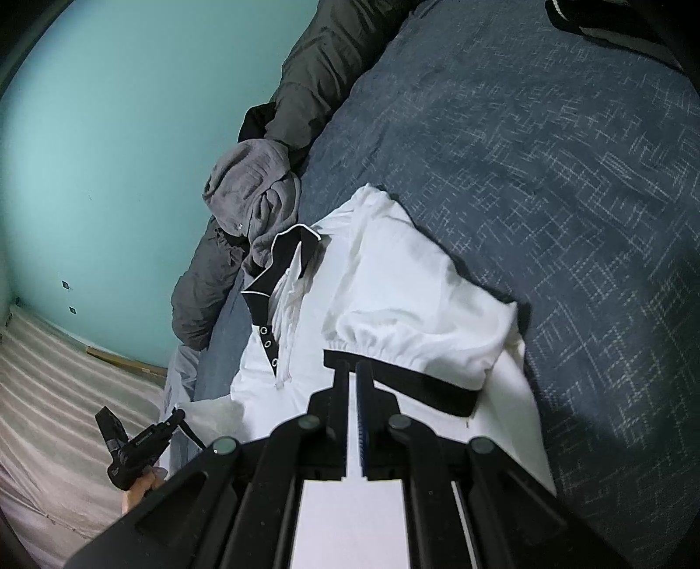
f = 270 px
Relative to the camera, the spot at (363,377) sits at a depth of eleven centimetres.
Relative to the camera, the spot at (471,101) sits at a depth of eighteen centimetres.
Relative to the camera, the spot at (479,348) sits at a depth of twelve centimetres.
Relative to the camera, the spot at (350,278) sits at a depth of twenty-five centimetres.
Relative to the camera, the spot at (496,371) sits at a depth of eleven centimetres.
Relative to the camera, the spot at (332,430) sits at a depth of eight centimetres.
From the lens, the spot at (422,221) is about twenty centimetres away.
